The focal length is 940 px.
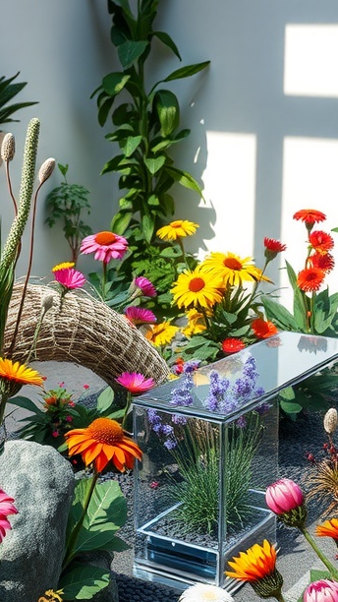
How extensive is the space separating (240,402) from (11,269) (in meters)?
0.72

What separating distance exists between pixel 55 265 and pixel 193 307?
73.2 inches

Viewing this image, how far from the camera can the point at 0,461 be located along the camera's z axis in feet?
6.91

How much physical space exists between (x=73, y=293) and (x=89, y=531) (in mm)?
1432

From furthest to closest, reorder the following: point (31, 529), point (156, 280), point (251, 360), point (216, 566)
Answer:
1. point (156, 280)
2. point (251, 360)
3. point (216, 566)
4. point (31, 529)

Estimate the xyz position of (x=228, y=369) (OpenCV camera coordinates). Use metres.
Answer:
(0.18, 0.21, 2.87)

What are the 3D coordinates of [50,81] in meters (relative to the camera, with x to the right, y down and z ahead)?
(-0.66, -1.22, 5.21)

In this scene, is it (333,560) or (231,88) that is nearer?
(333,560)

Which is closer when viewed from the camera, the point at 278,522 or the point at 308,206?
the point at 278,522

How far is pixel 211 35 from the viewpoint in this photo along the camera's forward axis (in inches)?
209

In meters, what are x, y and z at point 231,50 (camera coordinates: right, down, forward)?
(0.35, -1.40, 5.25)

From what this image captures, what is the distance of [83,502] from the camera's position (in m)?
2.30

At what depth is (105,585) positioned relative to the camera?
2100 millimetres

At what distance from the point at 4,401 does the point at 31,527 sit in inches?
14.4

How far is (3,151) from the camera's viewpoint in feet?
7.36

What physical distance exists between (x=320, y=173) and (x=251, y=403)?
8.98 feet

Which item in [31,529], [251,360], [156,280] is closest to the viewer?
[31,529]

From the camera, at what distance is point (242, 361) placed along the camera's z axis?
2.97 meters

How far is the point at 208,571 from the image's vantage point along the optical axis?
2.52 meters

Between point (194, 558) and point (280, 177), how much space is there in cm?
303

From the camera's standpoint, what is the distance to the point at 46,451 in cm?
215

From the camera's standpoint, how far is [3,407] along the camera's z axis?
227 cm

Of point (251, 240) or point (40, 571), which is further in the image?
point (251, 240)
